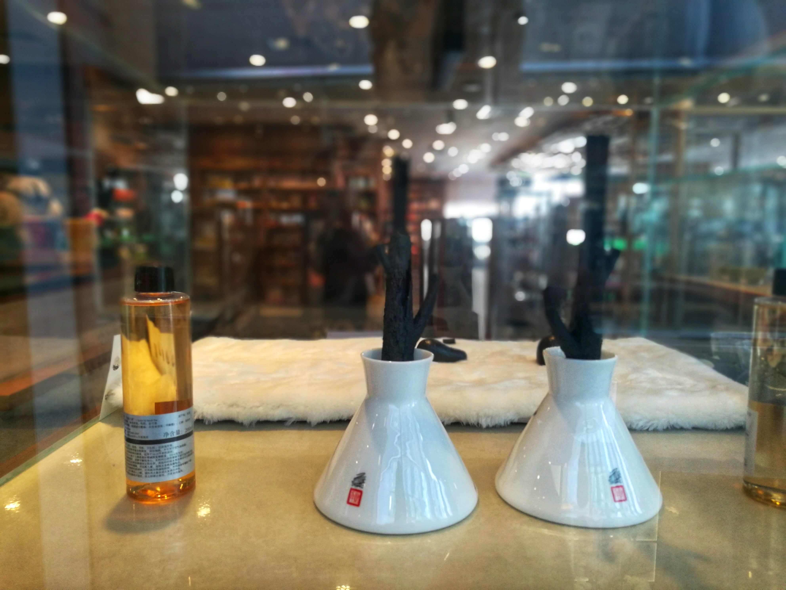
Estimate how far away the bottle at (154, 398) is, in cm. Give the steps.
Edges: (152, 266), (161, 500)
Actual span ~ 17.8 cm
Span in the image = sqrt((161 - 152)**2 + (500 - 266)**2) = 234 px
Focal length ~ 610 px
Depth = focal length * actual span / span in the image = 610 * 17.8 / 234 = 46.4 cm
